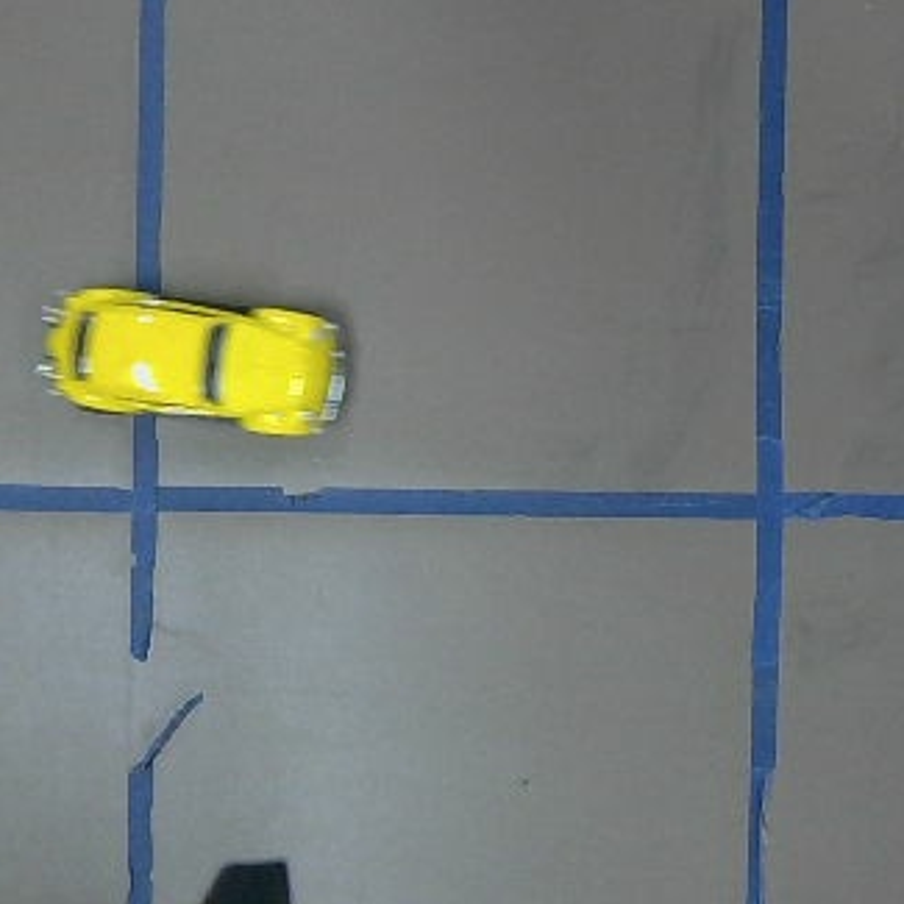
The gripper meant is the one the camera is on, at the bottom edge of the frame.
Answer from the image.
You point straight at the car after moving 19 cm to the left and 5 cm up.
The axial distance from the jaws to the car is 33 cm.
